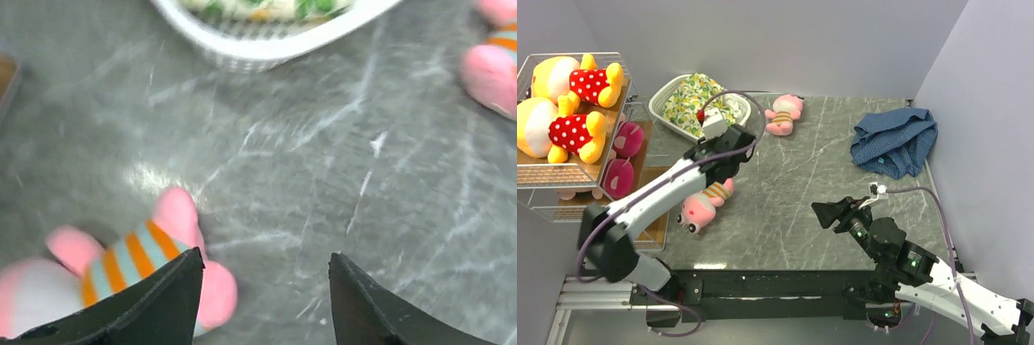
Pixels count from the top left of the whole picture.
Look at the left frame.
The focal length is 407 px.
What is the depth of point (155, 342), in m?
0.098
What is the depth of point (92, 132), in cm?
31.9
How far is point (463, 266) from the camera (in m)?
0.364
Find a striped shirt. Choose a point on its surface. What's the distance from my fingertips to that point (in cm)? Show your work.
Where the fingertips would meet: at (265, 260), depth ≈ 14.9 cm
Striped shirt: at (132, 262), depth ≈ 25.8 cm
Forward = object depth - fingertip depth = 25.8 - 14.9 = 10.9 cm
Right of the fingertips ≈ -8.9 cm
Down from the fingertips ≈ 1.4 cm
Straight-line distance = sqrt(forward^2 + right^2 + down^2) = sqrt(10.9^2 + (-8.9)^2 + 1.4^2) = 14.1 cm
